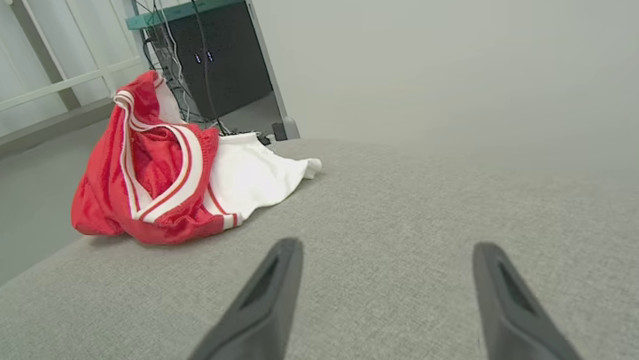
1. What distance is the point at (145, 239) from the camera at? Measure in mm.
404
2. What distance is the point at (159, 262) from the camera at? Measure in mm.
385
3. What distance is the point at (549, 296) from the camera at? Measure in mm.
222
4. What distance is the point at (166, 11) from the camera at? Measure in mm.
1983
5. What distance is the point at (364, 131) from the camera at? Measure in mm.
969
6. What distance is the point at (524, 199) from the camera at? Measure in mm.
330
